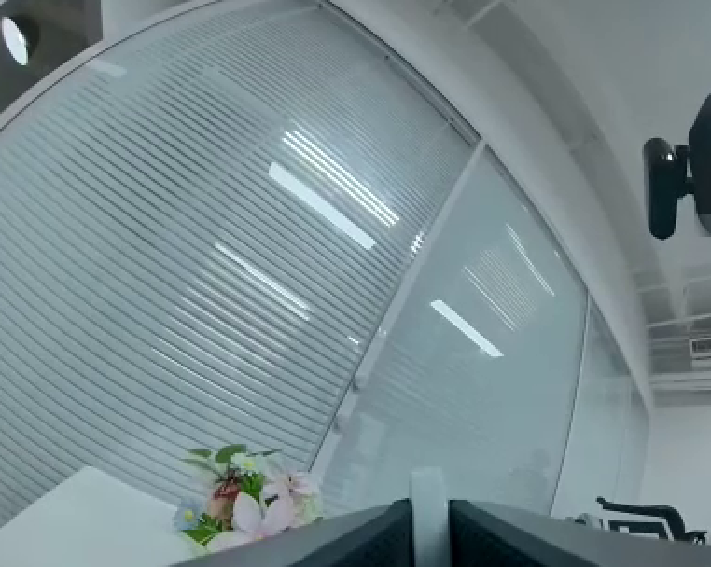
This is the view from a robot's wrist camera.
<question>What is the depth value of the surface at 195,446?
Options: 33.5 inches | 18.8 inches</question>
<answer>18.8 inches</answer>
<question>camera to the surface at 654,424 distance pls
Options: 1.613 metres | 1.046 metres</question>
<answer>1.613 metres</answer>
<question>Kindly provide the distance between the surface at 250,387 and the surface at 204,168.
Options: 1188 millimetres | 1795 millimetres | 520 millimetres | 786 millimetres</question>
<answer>520 millimetres</answer>
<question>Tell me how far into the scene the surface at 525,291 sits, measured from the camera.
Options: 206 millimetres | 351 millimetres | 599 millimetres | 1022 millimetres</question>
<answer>1022 millimetres</answer>
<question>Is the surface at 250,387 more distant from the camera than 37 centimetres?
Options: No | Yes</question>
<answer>Yes</answer>
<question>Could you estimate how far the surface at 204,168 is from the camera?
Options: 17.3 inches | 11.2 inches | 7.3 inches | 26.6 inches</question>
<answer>26.6 inches</answer>
